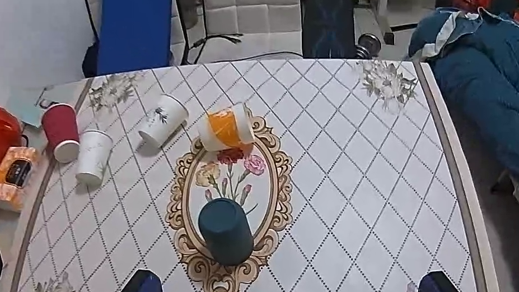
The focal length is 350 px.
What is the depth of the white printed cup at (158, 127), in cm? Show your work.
Real span ≈ 11.5 cm
Endpoints: (143, 148), (179, 101)
Apparent span = √((179 - 143)² + (148 - 101)²) = 59 px
Depth = focal length × real span / apparent span = 350 × 11.5 / 59 = 68.2 cm
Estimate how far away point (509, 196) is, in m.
1.355
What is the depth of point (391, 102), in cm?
68.5
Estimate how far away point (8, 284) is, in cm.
46.2
